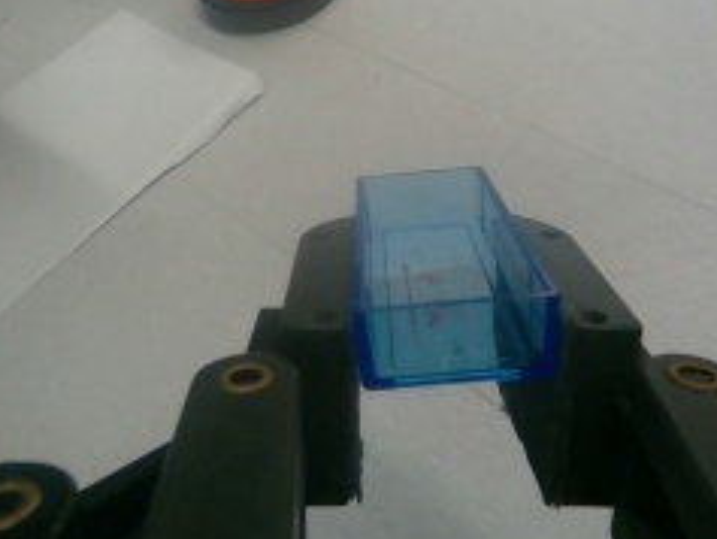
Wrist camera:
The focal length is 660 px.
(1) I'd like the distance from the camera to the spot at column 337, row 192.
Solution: 23.3 cm
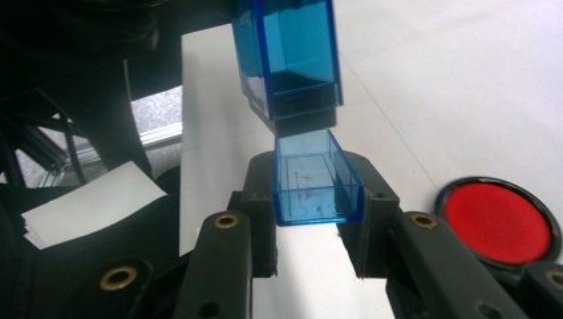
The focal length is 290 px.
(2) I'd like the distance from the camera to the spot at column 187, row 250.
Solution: 21.4 cm
